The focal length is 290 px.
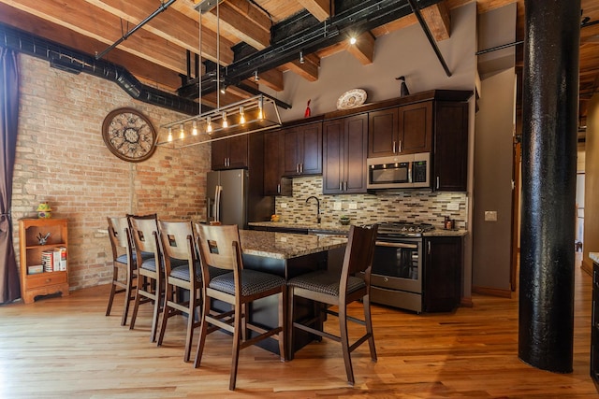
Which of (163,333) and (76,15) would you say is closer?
(163,333)

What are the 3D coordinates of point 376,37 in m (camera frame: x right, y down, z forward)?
(1.08, -2.26, 4.07)

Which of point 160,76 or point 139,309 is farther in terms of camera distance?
point 160,76

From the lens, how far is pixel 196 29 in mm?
3492

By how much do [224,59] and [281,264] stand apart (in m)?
3.11

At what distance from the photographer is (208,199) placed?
519 centimetres

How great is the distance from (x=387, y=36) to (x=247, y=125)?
2.35 meters

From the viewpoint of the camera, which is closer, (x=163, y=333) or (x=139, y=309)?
(x=163, y=333)

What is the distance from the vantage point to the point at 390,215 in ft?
13.1

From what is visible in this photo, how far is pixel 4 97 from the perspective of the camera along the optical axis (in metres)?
3.34

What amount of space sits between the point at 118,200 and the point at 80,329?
215 centimetres

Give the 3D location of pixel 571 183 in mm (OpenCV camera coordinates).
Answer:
(1873, -110, 2008)

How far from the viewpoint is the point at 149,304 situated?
3.41 metres

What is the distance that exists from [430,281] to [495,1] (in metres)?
3.28

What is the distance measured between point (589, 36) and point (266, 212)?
16.7 ft

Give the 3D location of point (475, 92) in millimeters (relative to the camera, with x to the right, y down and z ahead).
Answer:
(2095, -1278, 3461)

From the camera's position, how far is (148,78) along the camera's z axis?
4590 mm

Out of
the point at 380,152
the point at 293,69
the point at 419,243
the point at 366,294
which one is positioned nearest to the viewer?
the point at 366,294

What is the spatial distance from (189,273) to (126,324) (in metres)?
1.17

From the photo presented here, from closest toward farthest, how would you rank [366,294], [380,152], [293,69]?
[366,294] < [380,152] < [293,69]

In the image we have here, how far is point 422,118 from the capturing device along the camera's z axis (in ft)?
11.1

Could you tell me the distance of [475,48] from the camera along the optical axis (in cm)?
338

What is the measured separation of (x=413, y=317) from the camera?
3.06 m
